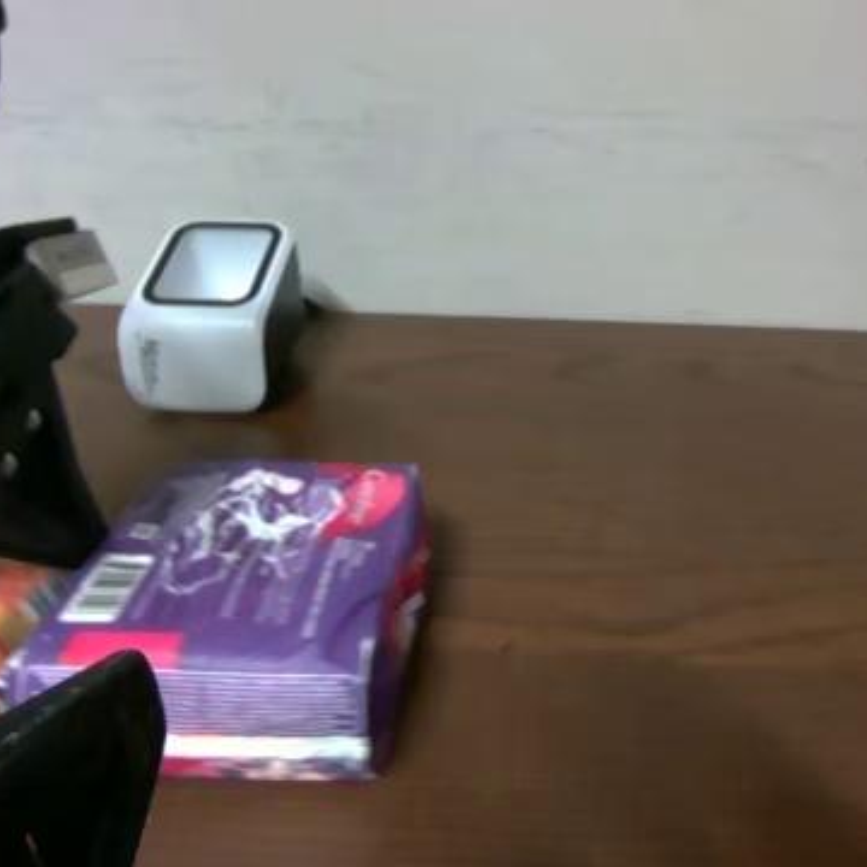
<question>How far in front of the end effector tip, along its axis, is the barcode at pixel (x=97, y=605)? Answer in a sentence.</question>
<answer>The fingertips would draw even with the barcode at pixel (x=97, y=605) after a forward move of 13.8 centimetres.</answer>
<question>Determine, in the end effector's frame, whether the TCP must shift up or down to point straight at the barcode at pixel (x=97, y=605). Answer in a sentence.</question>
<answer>To aim directly at the barcode at pixel (x=97, y=605), the end effector must shift, in its own frame, down.</answer>
